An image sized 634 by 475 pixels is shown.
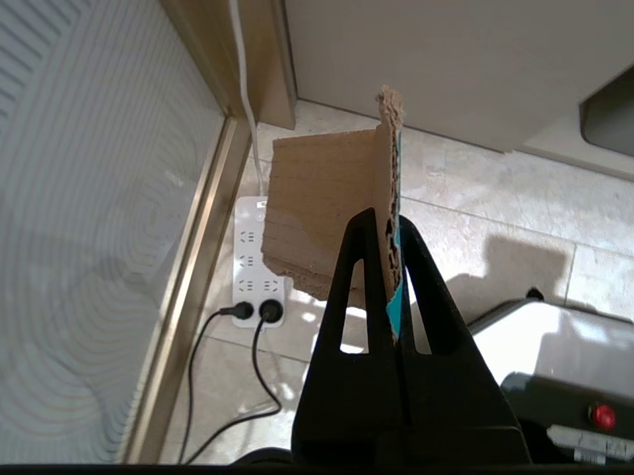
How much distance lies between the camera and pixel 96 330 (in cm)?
49.2

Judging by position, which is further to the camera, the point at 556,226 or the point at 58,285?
the point at 556,226

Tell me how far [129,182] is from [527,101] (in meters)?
0.536

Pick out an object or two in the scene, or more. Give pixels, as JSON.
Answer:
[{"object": "white power strip", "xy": [256, 264]}]

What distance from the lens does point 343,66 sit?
66.3cm

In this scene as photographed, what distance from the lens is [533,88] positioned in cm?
56.6

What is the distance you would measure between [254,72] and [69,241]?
378 mm

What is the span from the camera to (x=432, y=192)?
0.801m

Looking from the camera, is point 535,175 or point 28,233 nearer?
point 28,233

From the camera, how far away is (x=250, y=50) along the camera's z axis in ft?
1.940

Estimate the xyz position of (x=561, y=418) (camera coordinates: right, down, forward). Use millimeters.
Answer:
(301, 224, 509)

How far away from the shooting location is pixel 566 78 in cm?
52.5

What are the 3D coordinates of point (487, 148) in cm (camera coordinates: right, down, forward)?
(32.5, -17.1, 80.6)

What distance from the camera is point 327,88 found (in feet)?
2.461

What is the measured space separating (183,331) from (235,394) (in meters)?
0.146

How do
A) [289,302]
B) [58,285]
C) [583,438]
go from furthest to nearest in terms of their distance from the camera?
[289,302] → [583,438] → [58,285]

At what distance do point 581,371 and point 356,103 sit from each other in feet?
1.803

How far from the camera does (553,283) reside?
77.5 cm
